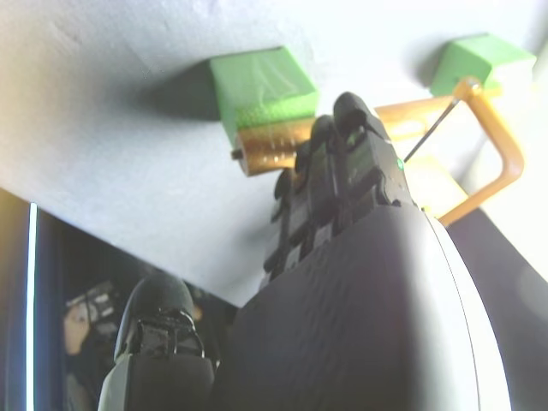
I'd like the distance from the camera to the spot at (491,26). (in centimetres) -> 28.3
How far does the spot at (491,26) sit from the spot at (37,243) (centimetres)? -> 70.9
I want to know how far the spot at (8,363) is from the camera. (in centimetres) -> 34.4
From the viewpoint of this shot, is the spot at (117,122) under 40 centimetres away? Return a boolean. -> true
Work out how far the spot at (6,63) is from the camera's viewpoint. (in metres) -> 0.158
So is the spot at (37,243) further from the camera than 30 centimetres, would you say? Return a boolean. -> true
